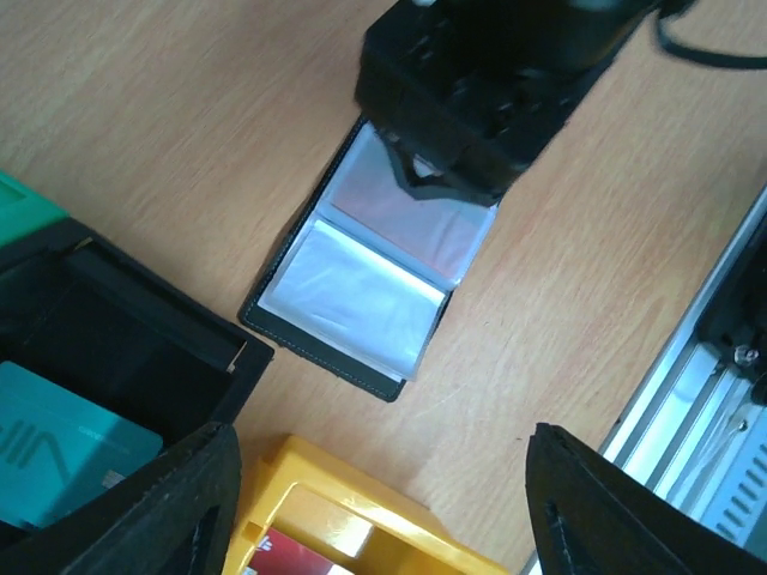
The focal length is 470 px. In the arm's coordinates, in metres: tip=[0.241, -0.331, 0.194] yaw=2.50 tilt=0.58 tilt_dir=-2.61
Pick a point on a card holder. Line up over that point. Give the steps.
Card holder: pixel (352, 294)
Where the gripper would land: (307, 366)
Gap right in the image ≈ 0.025 m
Gap up in the image ≈ 0.042 m
Image right, in the arm's axes = (cos(yaw), sin(yaw)) = (cos(2.50), sin(2.50)) = (-0.801, 0.598)
Image up, in the arm's axes = (-sin(yaw), cos(yaw)) = (-0.598, -0.801)
Move = gap right * image right + gap up * image up = 0.025 * (-0.801, 0.598) + 0.042 * (-0.598, -0.801) = (-0.045, -0.019) m
Goal = tip + move = (0.241, -0.331) + (-0.045, -0.019) = (0.196, -0.350) m
Distance to move = sqrt((-0.045)^2 + (-0.019)^2) = 0.049 m
Lined up already (within 0.02 m)? 0.049 >= 0.02, so no
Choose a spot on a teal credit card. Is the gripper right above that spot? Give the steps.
Teal credit card: pixel (67, 449)
Where the gripper would land: (307, 366)
Gap right in the image ≈ -0.118 m
Gap up in the image ≈ -0.038 m
Image right, in the arm's axes = (cos(yaw), sin(yaw)) = (cos(2.50), sin(2.50)) = (-0.801, 0.598)
Image up, in the arm's axes = (-sin(yaw), cos(yaw)) = (-0.598, -0.801)
Move = gap right * image right + gap up * image up = -0.118 * (-0.801, 0.598) + (-0.038) * (-0.598, -0.801) = (0.117, -0.040) m
Goal = tip + move = (0.241, -0.331) + (0.117, -0.040) = (0.358, -0.371) m
Distance to move = sqrt(0.117^2 + (-0.040)^2) = 0.124 m
Lined up (within 0.02 m)? 0.124 >= 0.02, so no
